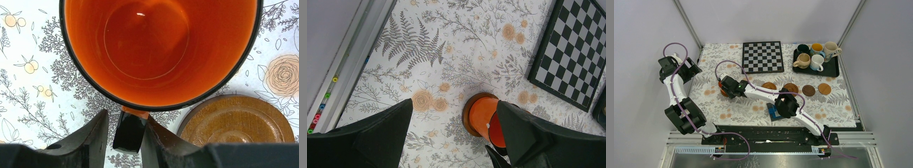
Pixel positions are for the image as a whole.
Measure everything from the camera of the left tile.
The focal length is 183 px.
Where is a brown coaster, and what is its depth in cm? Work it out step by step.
Position in the image: (238, 122)
Endpoints: (182, 121), (285, 117)
Size in pixels = sqrt((285 - 182)^2 + (121 - 117)^2) = 103 px
True size: about 9.1 cm
Depth = focal length * true size / size in pixels = 183 * 9.1 / 103 = 16.2 cm
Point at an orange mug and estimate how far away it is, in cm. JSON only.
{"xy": [160, 42], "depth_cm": 15.7}
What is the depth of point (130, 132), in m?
0.109
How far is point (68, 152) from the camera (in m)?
0.060
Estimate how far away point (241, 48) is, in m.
0.080
